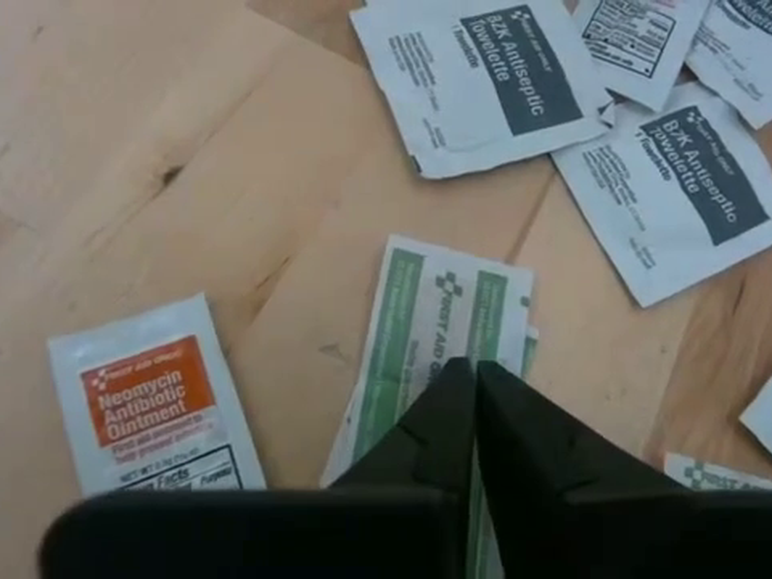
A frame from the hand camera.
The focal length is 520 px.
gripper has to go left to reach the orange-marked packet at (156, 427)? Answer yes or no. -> yes
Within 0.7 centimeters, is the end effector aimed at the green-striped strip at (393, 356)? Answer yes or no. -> no
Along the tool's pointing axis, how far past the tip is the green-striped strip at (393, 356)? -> roughly 0.5 centimeters
